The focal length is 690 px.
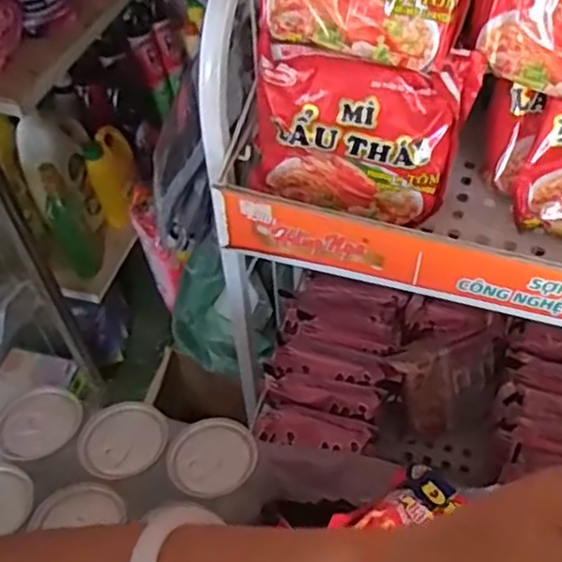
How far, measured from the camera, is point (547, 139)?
1.479ft

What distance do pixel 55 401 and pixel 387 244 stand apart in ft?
0.764

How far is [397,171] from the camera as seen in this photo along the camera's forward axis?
45.3cm

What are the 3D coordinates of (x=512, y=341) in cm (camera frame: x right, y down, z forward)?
(24.0, 6.4, 67.8)

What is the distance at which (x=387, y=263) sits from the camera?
0.439 m

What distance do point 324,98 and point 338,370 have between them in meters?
0.296

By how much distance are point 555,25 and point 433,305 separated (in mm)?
335

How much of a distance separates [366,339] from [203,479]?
0.311 m

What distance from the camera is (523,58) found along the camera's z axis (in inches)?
17.29

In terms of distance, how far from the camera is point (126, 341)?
1.954m

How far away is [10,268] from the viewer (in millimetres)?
1395

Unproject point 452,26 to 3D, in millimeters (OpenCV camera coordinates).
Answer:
(105, -150, 414)

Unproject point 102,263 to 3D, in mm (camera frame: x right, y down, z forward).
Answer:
(-411, -34, 1719)

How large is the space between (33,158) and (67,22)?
0.331 metres

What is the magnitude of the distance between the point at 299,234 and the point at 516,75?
177mm

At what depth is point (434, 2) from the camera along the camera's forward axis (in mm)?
407

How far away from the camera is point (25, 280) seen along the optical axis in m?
1.432

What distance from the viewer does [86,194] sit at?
1.728 metres
